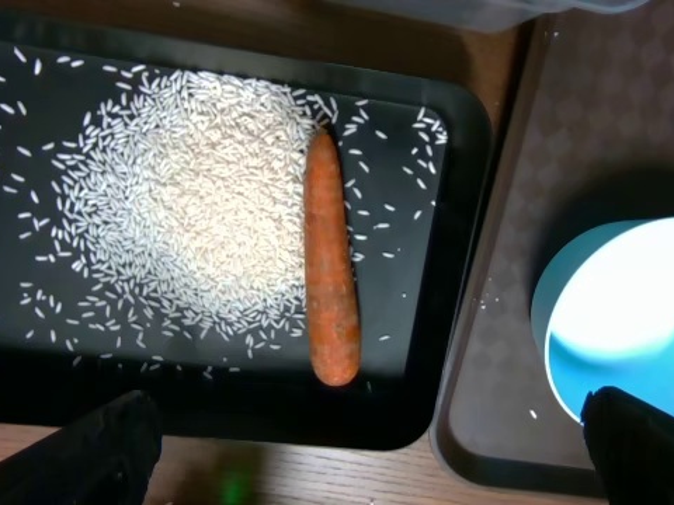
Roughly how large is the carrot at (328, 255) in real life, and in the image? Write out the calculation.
Actual size ~ 12.9 cm
Edge pixels: (321, 133), (337, 384)
Apparent size = sqrt((337 - 321)**2 + (384 - 133)**2) = 252 px
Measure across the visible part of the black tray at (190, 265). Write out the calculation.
Actual size ~ 19.4 cm
Edge pixels: (178, 434), (206, 46)
Apparent size = sqrt((206 - 178)**2 + (434 - 46)**2) = 389 px
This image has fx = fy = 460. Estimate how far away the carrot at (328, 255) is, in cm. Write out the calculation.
Depth = focal length * actual size / apparent size = 460 * 12.9 / 252 = 23.5 cm
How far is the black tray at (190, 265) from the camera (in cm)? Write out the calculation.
Depth = focal length * actual size / apparent size = 460 * 19.4 / 389 = 22.9 cm
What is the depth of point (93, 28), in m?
0.205
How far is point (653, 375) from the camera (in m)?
0.268
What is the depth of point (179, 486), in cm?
28.2
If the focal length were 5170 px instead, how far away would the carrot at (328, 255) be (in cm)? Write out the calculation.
Depth = focal length * actual size / apparent size = 5170 * 12.9 / 252 = 264.7 cm
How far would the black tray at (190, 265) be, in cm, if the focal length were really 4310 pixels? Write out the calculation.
Depth = focal length * actual size / apparent size = 4310 * 19.4 / 389 = 214.9 cm
